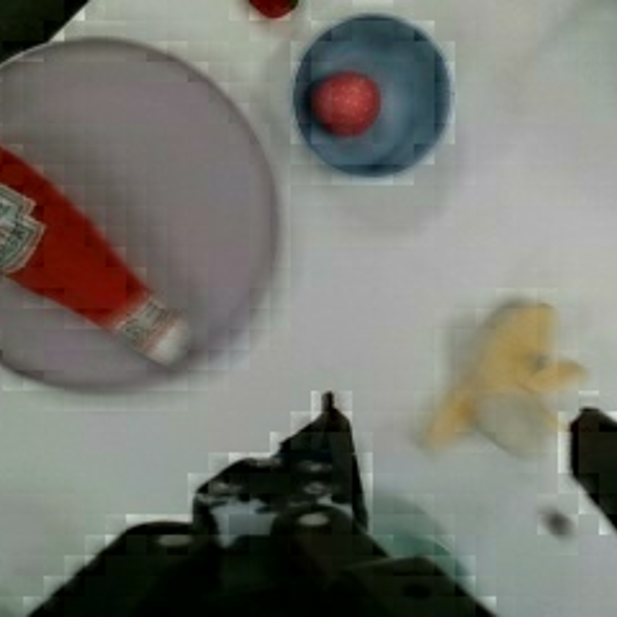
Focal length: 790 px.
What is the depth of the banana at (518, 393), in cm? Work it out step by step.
Physical size ≈ 6.7 cm
Endpoints: (477, 368), (554, 414)
Size in pixels = √((554 − 477)² + (414 − 368)²) = 90 px
Depth = focal length × physical size ÷ size in pixels = 790 × 6.7 ÷ 90 = 58.8 cm
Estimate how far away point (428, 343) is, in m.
0.592
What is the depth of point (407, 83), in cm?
58.3
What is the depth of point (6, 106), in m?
0.588
